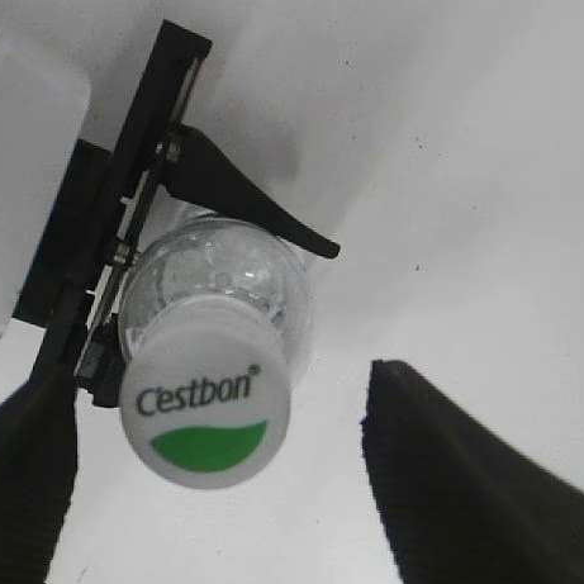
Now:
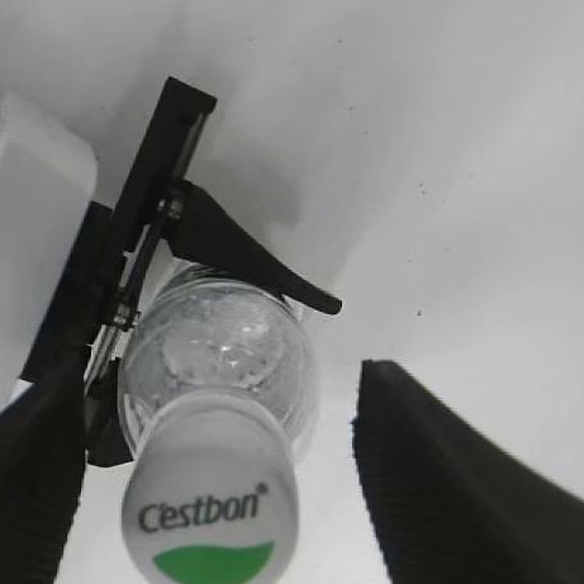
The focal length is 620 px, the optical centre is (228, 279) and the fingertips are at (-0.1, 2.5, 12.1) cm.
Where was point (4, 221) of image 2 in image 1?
[1, 134]
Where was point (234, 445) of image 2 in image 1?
[228, 331]
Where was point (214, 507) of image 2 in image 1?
[208, 389]
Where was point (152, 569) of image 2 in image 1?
[150, 452]
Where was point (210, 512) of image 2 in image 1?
[205, 394]
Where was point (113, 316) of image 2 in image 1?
[113, 255]
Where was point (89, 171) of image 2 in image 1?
[82, 89]
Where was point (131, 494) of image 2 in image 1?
[129, 381]
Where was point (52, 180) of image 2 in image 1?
[48, 96]
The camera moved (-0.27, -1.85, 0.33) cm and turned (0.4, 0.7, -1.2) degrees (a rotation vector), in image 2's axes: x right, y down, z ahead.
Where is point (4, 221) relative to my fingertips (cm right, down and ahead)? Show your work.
In image 1: (1, 134)
Lens distortion: small
With the camera's turn undone = (1, 134) rotated by (-0.4, -0.7, 1.2) degrees = (-4, 133)
Parallax in y = 133 − 221 = -88 px
Pixels from centre = 133 − 279 = -146 px
Depth = (focal length × move down − pixels from centre × move ahead) / parallax = (620 × (-1.85) − (-146) × 0.33) / (-88) = (-1147 − (-48.18)) / (-88) = -1098.82 / (-88) = 12.5 cm
Right of the camera = (x − centre x) × depth / focal length = (4 − 228) × 12.5 / 620 = -4.5 cm
Down from the camera = (y − centre y) × depth / focal length = (221 − 279) × 12.5 / 620 = -1.2 cm
Offset = (right, down, depth) − fingertips = (-4.5, -1.2, 12.5) − (-0.1, 2.5, 12.1) = (-4.4, -3.7, 0.4) cm
Between the fingers? no
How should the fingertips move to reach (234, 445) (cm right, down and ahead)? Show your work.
In image 1: (228, 331)
Lens distortion: small
With the camera's turn undone = (228, 331) rotated by (-0.4, -0.7, 1.2) degrees = (219, 335)
Parallax in y = 335 − 445 = -110 px
Pixels from centre = 335 − 279 = 56 px
Depth = (focal length × move down − pixels from centre × move ahead) / parallax = (620 × (-1.85) − 56 × 0.33) / (-110) = (-1147 − 18.48) / (-110) = -1165.48 / (-110) = 10.6 cm
Right of the camera = (x − centre x) × depth / focal length = (234 − 228) × 10.6 / 620 = 0.1 cm
Down from the camera = (y − centre y) × depth / focal length = (445 − 279) × 10.6 / 620 = 2.8 cm
Offset = (right, down, depth) − fingertips = (0.1, 2.8, 10.6) − (-0.1, 2.5, 12.1) = (0.2, 0.3, -1.5) cm
Between the fingers? yes
